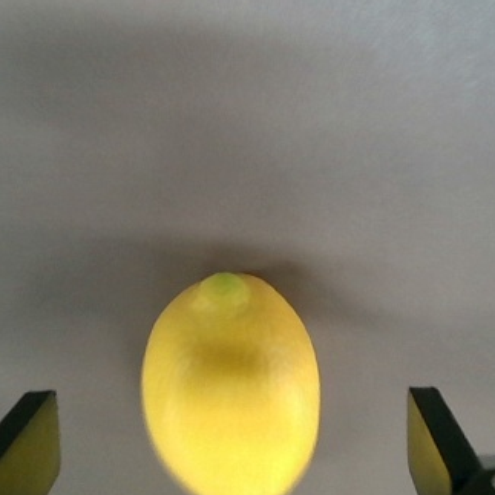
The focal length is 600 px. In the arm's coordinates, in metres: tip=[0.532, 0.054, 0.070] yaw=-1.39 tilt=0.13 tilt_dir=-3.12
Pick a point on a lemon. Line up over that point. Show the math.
Lemon: at (229, 365)
Where the gripper would land: (241, 335)
Error right in the picture: about -0.004 m
Error up in the picture: about -0.008 m
Picture right, in the arm's axes = (cos(yaw), sin(yaw)) = (cos(-1.39), sin(-1.39)) = (0.180, -0.984)
Picture up, in the arm's axes = (-sin(yaw), cos(yaw)) = (0.984, 0.180)
Move = error right * picture right + error up * picture up = -0.004 * (0.180, -0.984) + (-0.008) * (0.984, 0.180) = (-0.009, 0.002) m
New position = tip + move = (0.532, 0.054) + (-0.009, 0.002) = (0.523, 0.056) m
Length of the move = sqrt((-0.009)^2 + 0.002^2) = 0.009 m
Lined up already (within 0.02 m)? 0.009 < 0.02, so yes
